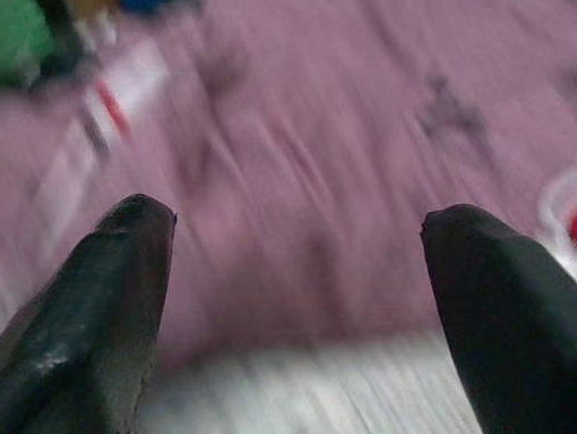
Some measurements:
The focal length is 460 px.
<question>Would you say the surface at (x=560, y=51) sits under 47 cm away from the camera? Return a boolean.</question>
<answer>True</answer>
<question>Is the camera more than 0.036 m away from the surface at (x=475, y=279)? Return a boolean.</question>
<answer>True</answer>
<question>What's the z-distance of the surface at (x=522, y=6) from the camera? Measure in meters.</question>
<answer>Approximately 0.385 m.</answer>
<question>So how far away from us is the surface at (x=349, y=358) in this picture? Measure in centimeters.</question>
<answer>The camera is 20.3 cm from the surface at (x=349, y=358).</answer>
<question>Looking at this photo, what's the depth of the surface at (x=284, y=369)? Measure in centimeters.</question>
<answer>Roughly 19.7 cm.</answer>
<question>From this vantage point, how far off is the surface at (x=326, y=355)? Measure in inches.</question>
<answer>The camera is 8.0 in from the surface at (x=326, y=355).</answer>
